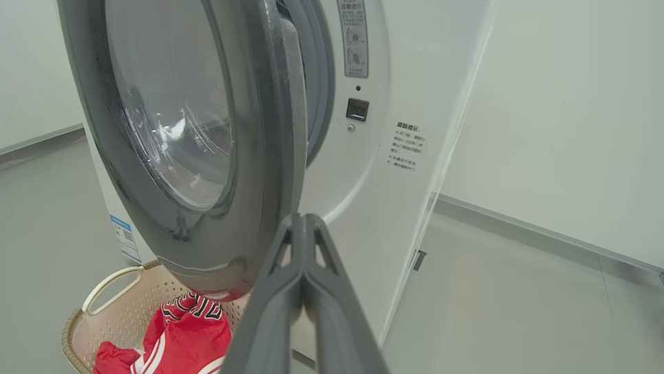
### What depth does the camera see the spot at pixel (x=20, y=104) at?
84.0 centimetres.

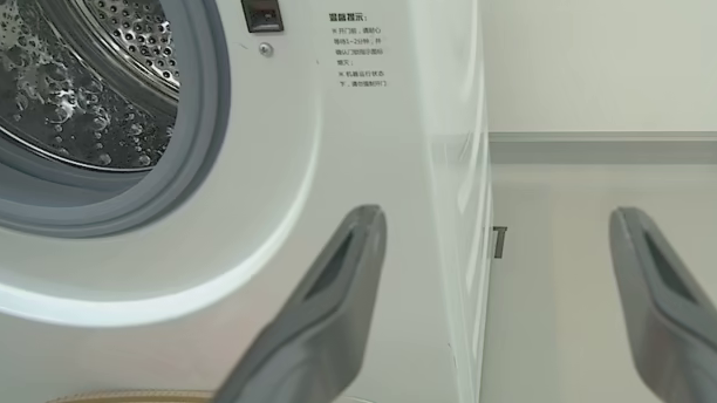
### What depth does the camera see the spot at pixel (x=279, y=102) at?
35.6 centimetres.

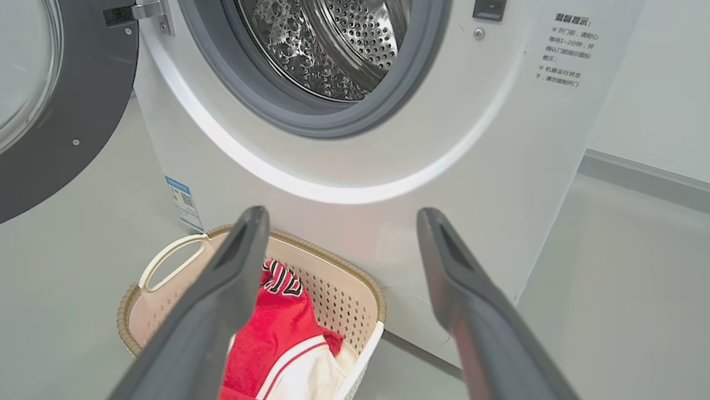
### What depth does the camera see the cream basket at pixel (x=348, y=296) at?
45.7 centimetres.

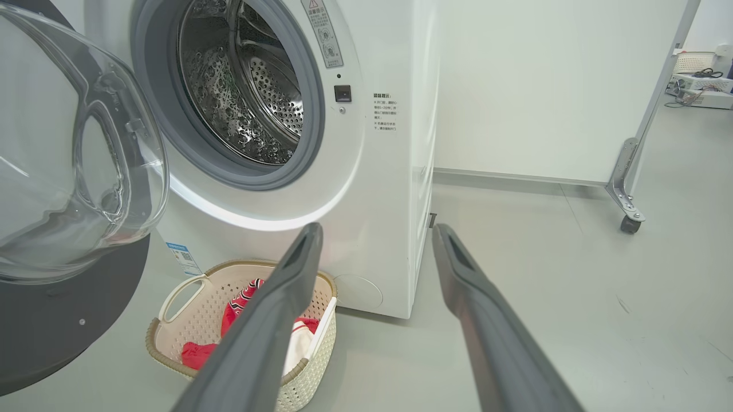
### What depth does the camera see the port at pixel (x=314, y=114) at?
36.2 centimetres.

